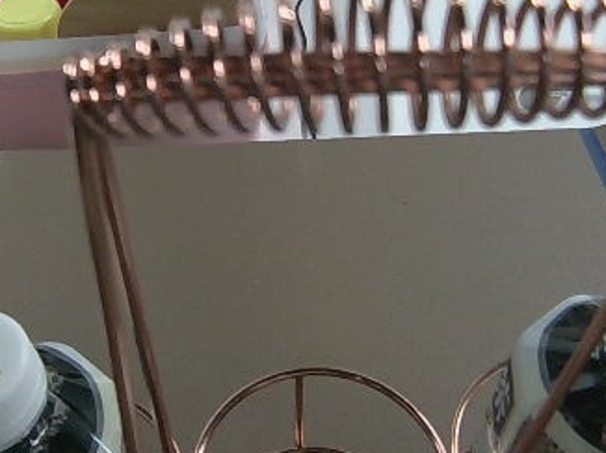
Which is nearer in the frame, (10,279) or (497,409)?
(497,409)

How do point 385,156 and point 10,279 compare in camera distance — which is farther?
point 385,156

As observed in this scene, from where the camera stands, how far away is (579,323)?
0.252 m

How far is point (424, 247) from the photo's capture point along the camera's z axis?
20.18 inches

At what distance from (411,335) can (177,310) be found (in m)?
0.128

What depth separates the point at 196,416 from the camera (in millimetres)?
435

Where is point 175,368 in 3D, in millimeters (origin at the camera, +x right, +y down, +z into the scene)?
(-67, 74, 454)

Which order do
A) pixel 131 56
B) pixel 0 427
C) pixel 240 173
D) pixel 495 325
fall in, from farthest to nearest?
pixel 240 173, pixel 495 325, pixel 0 427, pixel 131 56

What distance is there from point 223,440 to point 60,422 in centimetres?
21.3

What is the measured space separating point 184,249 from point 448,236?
15.6cm

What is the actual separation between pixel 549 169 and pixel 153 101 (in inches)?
19.09

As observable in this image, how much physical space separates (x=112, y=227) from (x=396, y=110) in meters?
0.636

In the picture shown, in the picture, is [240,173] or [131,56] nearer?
[131,56]

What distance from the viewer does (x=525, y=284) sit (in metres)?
0.496

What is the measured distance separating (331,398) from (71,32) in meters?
0.345

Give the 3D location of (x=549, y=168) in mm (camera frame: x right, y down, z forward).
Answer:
(156, -38, 561)

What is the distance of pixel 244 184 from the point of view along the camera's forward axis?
21.53 inches

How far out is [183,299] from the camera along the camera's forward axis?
484 mm

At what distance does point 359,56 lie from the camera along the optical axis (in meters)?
0.104

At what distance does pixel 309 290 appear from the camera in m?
0.490

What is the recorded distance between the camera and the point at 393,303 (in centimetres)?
48.5

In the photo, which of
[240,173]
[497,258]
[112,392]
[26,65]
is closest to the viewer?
[112,392]

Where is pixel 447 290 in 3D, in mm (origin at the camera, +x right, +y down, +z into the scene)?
(80, 35, 491)
